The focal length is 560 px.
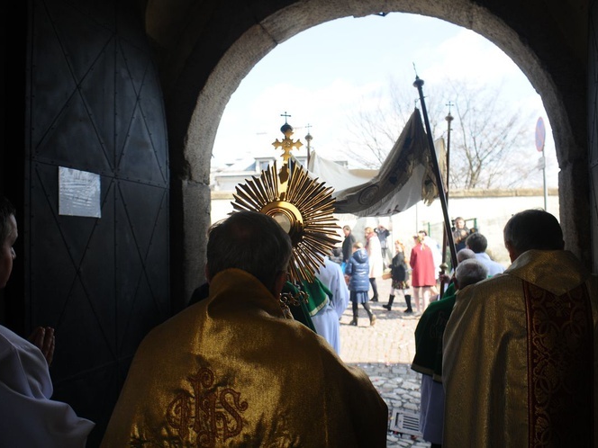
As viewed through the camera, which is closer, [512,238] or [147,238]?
[512,238]

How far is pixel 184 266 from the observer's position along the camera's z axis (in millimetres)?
4589

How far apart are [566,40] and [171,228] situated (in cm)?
328

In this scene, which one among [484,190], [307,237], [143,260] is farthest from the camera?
[484,190]

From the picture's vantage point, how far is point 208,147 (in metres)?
4.93

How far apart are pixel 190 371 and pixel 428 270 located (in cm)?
915

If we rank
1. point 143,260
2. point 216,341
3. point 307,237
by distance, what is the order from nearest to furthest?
point 216,341 → point 307,237 → point 143,260

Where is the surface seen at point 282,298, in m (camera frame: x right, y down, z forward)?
(-0.09, 0.42, 3.20)

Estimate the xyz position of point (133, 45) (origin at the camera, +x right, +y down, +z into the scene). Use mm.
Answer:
(-1190, -1288, 4090)

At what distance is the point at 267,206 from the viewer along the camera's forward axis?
132 inches

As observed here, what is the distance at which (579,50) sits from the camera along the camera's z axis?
3.93 metres

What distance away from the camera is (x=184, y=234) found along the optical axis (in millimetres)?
4562

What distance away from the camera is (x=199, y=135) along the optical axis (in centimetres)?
473

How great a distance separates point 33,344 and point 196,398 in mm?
648

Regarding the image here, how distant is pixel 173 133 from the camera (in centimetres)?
458

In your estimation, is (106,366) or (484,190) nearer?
(106,366)

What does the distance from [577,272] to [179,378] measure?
169 cm

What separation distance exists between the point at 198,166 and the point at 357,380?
3.59 m

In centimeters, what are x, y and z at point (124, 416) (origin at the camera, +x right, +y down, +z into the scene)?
(-47, 52, 152)

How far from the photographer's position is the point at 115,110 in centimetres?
380

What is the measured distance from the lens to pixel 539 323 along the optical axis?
7.61ft

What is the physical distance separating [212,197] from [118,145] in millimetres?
11542

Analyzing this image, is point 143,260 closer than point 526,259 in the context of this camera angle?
No
